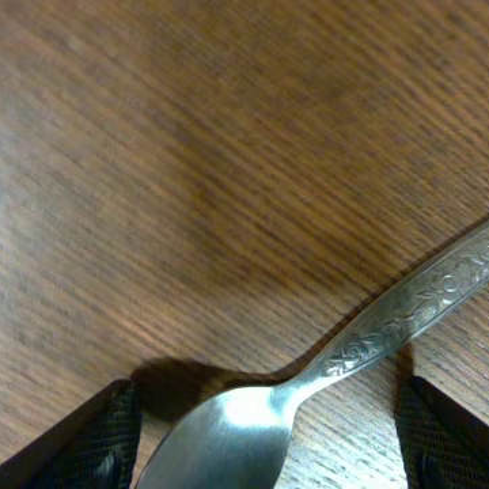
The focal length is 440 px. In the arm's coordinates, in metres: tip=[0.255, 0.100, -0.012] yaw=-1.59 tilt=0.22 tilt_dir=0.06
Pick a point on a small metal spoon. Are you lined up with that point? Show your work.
Small metal spoon: pixel (223, 448)
Where the gripper would land: (267, 401)
Error right in the picture ≈ -0.009 m
Error up in the picture ≈ -0.009 m
Picture right, in the arm's axes = (cos(yaw), sin(yaw)) = (cos(-1.59), sin(-1.59)) = (-0.019, -1.000)
Picture up, in the arm's axes = (-sin(yaw), cos(yaw)) = (1.000, -0.019)
Move = error right × picture right + error up × picture up = -0.009 × (-0.019, -1.000) + (-0.009) × (1.000, -0.019) = (-0.009, 0.009) m
New position = tip + move = (0.255, 0.100) + (-0.009, 0.009) = (0.246, 0.109) m
Length of the move = √((-0.009)² + 0.009²) = 0.013 m
Lined up (within 0.02 m)? 0.013 < 0.02, so yes
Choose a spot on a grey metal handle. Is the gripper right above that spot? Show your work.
Grey metal handle: pixel (450, 277)
Where the gripper would land: (267, 401)
Error right in the picture ≈ 0.036 m
Error up in the picture ≈ 0.028 m
Picture right, in the arm's axes = (cos(yaw), sin(yaw)) = (cos(-1.59), sin(-1.59)) = (-0.019, -1.000)
Picture up, in the arm's axes = (-sin(yaw), cos(yaw)) = (1.000, -0.019)
Move = error right × picture right + error up × picture up = 0.036 × (-0.019, -1.000) + 0.028 × (1.000, -0.019) = (0.027, -0.037) m
New position = tip + move = (0.255, 0.100) + (0.027, -0.037) = (0.282, 0.063) m
Length of the move = √(0.027² + (-0.037)²) = 0.046 m
Lined up (within 0.02 m)? 0.046 ≥ 0.02, so no
